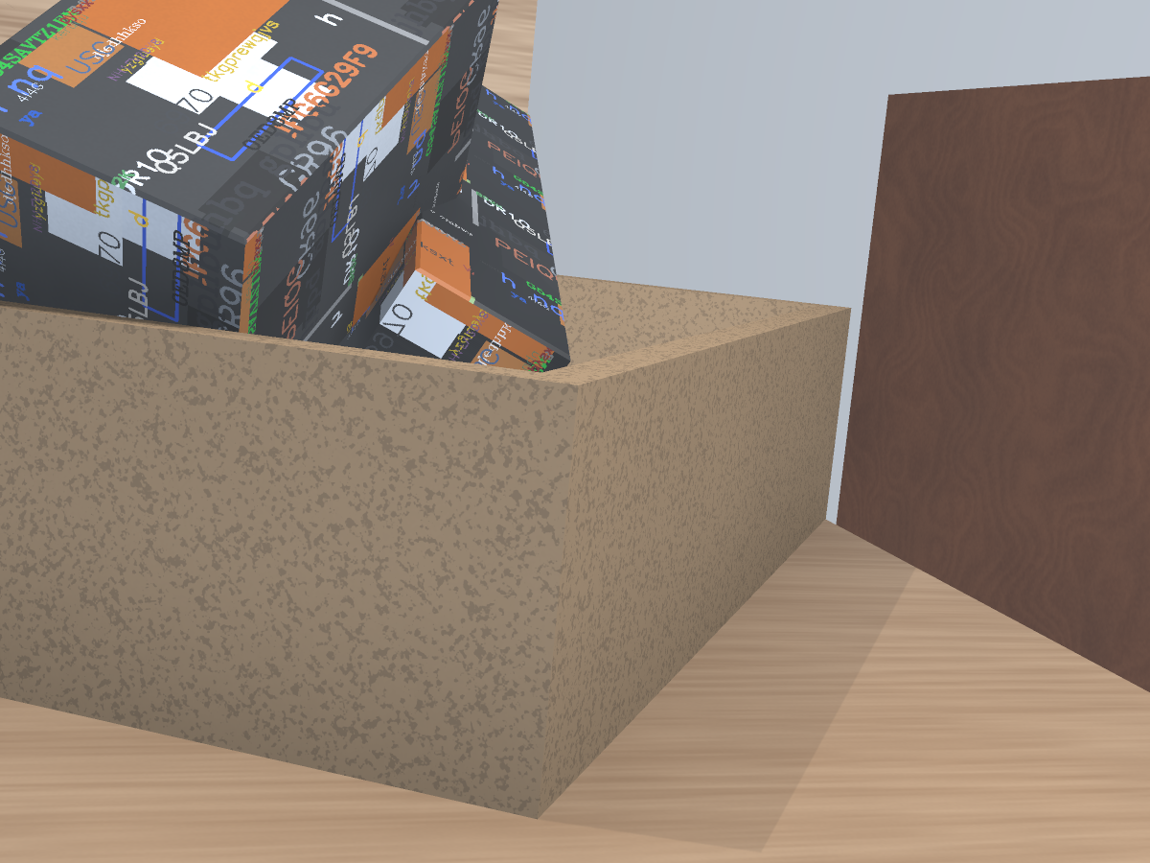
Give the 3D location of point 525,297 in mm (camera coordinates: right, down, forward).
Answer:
(-12, -32, 368)

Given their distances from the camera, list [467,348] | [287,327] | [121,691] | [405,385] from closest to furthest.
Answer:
[405,385], [121,691], [287,327], [467,348]

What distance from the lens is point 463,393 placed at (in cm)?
25.8

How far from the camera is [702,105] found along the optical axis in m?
4.443

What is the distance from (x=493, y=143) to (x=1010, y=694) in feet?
0.725

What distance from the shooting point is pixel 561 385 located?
9.94 inches

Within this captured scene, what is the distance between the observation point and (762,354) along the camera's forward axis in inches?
15.54

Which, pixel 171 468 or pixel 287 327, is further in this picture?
pixel 287 327

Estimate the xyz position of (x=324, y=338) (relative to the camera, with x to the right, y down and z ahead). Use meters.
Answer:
(-0.056, -0.021, 0.342)

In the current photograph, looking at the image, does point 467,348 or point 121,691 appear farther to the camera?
point 467,348

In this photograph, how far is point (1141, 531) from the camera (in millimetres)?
723

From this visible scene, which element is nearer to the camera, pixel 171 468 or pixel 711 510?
pixel 171 468

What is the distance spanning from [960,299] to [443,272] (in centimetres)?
59.9

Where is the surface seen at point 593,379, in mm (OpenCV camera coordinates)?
(3, -9, 262)

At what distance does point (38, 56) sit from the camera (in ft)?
0.966

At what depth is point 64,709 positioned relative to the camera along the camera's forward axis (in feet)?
0.958

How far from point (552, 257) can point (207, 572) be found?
0.159 m

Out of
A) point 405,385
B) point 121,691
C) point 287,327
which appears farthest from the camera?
point 287,327

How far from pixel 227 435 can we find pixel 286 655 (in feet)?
0.133

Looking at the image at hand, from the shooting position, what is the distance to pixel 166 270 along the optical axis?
0.286 metres

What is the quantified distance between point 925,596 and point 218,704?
23.4 cm

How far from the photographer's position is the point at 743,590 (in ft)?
1.359
